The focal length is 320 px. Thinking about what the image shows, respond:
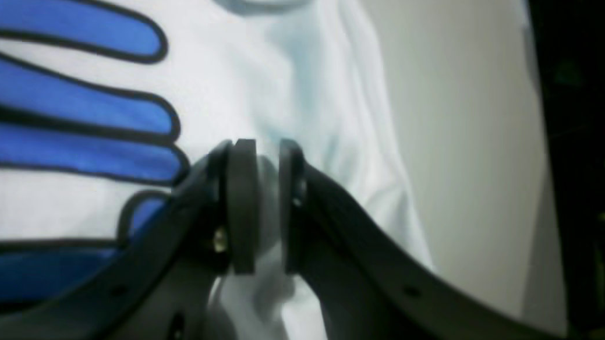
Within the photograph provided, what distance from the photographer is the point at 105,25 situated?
11.1 cm

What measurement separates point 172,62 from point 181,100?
1.6cm

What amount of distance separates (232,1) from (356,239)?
4.80 inches

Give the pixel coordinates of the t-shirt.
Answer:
(329, 84)

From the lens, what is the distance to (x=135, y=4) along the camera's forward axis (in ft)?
0.39

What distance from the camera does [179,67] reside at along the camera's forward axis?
12.6 centimetres

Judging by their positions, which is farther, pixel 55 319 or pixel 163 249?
pixel 163 249

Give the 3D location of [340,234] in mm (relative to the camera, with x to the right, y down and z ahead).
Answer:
(9, 15, 73)

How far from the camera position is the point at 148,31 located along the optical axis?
120 millimetres

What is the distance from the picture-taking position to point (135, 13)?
0.388ft

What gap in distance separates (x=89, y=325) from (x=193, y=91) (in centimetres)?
10.0

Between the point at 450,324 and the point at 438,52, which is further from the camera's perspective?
the point at 438,52

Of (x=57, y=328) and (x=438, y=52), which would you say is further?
(x=438, y=52)

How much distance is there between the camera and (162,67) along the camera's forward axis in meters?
0.12

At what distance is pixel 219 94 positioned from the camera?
0.13 metres

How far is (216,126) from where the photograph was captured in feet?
0.43

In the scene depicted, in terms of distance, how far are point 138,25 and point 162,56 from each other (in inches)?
0.53

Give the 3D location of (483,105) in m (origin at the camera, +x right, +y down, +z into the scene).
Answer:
(0.147, -0.053, 0.271)
